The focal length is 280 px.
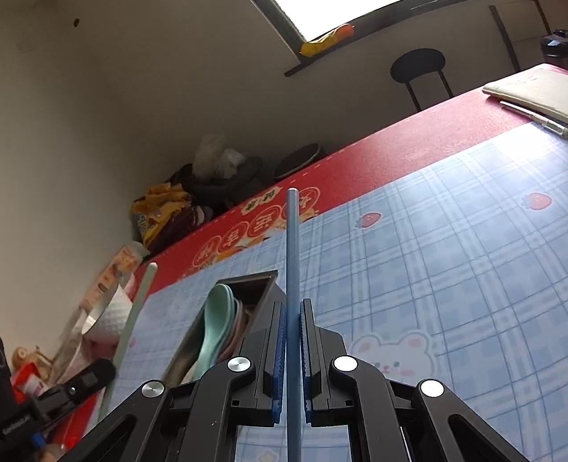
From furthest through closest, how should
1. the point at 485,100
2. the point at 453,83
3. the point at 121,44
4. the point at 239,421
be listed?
the point at 121,44 > the point at 453,83 > the point at 485,100 > the point at 239,421

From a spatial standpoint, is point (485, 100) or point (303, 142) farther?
point (303, 142)

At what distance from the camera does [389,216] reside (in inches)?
10.86

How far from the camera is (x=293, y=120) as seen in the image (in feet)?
3.84

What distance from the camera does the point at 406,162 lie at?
1.098 feet

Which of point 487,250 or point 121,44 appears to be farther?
point 121,44

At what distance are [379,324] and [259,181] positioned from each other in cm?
115.8

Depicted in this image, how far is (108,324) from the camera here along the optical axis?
17.36 inches

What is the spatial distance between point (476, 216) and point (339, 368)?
20.4cm

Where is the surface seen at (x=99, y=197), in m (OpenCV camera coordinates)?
(-0.758, -0.148, 0.946)

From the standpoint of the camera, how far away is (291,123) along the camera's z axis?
3.864 ft

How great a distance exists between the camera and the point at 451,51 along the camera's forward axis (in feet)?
2.74

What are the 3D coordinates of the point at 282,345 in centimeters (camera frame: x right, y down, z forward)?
(-0.1, 4.1, 9.3)

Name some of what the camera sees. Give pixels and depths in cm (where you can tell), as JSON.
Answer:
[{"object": "pen", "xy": [537, 116]}, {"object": "notebook", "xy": [564, 101]}, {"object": "blue chopstick", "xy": [293, 257], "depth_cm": 15.0}, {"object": "green chopstick", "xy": [136, 306]}, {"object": "tray", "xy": [267, 294], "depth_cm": 23.0}]

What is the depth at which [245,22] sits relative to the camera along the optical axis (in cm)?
94.2

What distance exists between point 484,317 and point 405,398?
11.8 centimetres

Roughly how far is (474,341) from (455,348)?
0.53 inches

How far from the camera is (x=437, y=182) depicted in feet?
0.87
